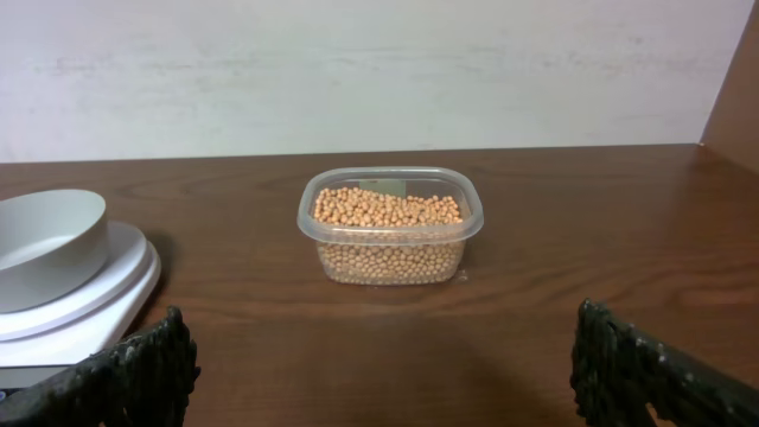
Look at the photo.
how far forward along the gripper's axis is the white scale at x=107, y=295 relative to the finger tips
173 mm
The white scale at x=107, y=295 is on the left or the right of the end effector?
Left
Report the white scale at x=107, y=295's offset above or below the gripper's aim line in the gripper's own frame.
Down: 114 mm
